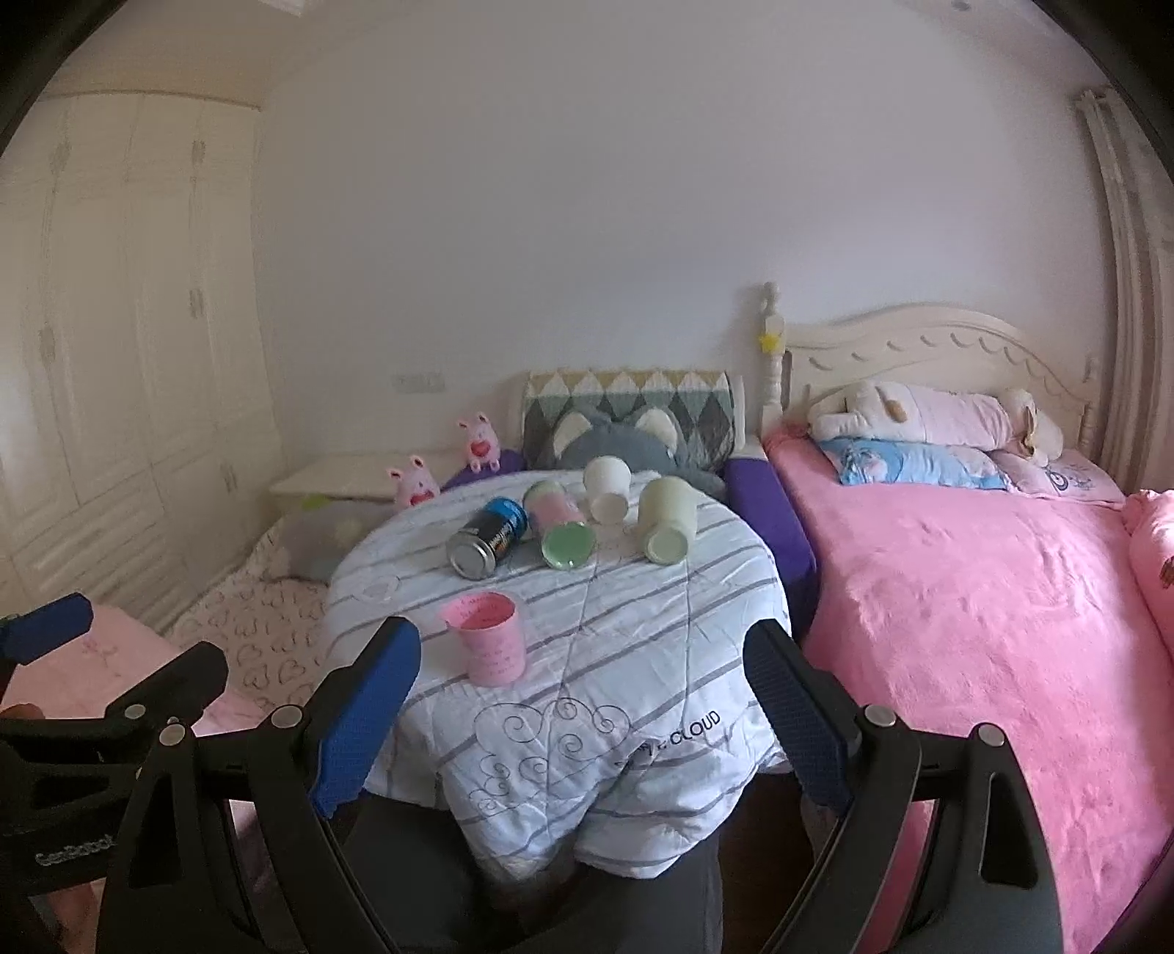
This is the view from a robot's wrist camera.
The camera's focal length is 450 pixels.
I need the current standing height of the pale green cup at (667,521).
It's 6.8 centimeters tall.
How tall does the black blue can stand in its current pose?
It stands 5.7 centimeters high.
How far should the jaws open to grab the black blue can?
Approximately 6.1 centimeters.
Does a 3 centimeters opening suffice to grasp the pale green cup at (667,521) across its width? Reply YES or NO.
NO
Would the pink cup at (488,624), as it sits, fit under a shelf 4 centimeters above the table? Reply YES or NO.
NO
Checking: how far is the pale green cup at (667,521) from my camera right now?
I'd estimate 50.5 centimeters.
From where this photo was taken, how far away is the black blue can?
49.8 centimeters or so.
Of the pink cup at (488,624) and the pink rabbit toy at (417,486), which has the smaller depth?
It's the pink cup.
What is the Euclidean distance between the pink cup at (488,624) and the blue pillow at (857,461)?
I'd say 108.9 centimeters.
